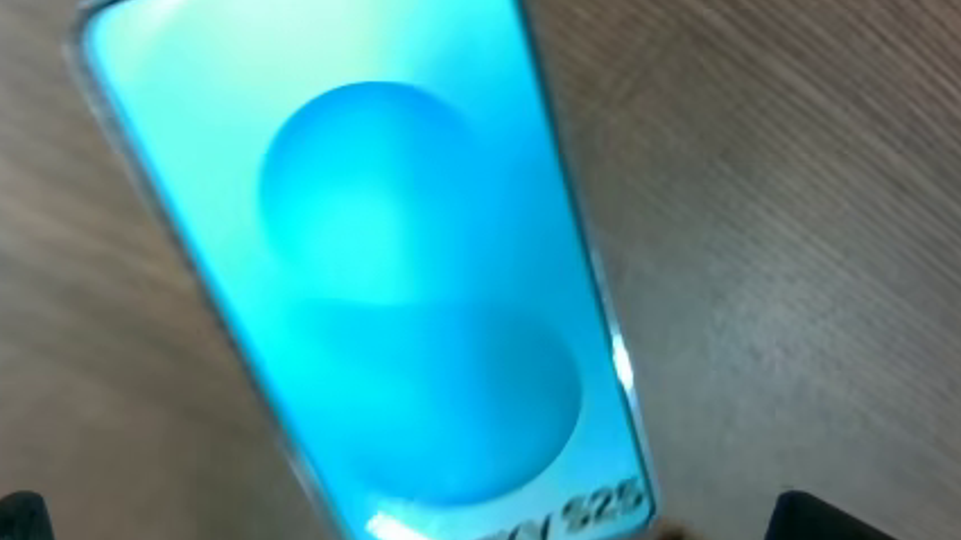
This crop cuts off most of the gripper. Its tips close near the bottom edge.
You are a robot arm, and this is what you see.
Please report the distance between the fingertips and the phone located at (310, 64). Something like 2.8in.
